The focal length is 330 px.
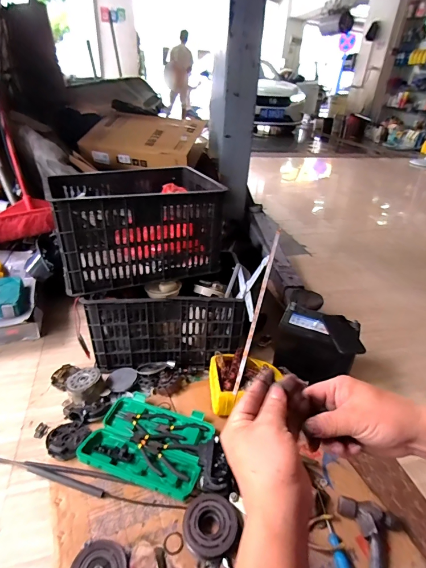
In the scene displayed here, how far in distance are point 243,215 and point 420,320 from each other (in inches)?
40.17

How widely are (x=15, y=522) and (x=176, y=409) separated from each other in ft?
1.412

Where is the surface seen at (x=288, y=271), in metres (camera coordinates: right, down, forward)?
(0.347, -0.059, 1.525)

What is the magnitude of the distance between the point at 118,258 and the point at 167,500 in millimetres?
632

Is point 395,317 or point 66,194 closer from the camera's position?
point 66,194

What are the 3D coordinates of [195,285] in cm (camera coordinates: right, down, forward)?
(-6.0, 0.5, 114.4)

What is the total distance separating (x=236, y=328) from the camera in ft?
3.428

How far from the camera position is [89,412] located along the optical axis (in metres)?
0.932

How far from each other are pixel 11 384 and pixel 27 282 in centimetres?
42.5

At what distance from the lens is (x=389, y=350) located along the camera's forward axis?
4.072 feet

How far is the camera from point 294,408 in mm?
349

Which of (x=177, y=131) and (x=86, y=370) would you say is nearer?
(x=86, y=370)

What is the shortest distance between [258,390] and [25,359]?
1.079 metres

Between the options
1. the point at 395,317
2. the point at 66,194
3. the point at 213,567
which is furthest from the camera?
the point at 395,317

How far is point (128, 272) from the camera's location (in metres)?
1.001

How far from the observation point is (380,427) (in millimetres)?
332

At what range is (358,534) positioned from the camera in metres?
0.699

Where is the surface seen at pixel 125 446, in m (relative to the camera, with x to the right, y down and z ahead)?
(-0.223, 0.411, 0.839)

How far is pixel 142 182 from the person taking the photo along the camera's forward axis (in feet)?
3.995

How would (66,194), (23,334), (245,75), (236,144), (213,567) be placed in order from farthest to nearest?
(236,144) > (245,75) > (23,334) > (66,194) > (213,567)

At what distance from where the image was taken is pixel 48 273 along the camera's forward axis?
1301mm

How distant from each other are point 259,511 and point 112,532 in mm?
616

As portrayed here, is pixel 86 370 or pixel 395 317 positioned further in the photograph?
pixel 395 317
